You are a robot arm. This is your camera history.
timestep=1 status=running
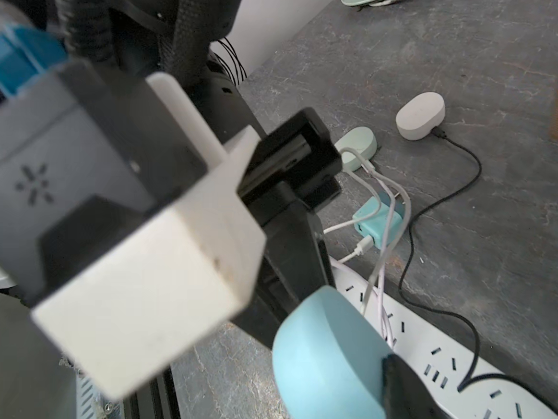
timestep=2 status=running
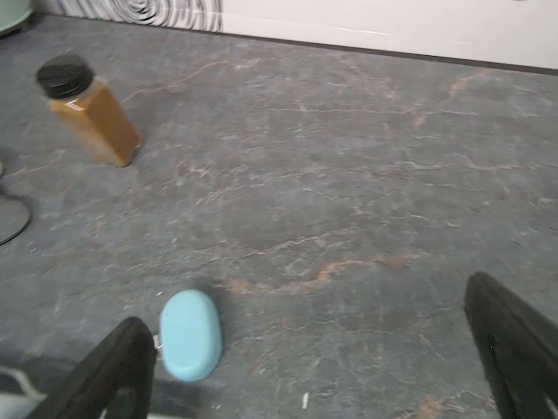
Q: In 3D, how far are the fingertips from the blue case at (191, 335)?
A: 18.7cm
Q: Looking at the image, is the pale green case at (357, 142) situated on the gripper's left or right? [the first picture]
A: Right
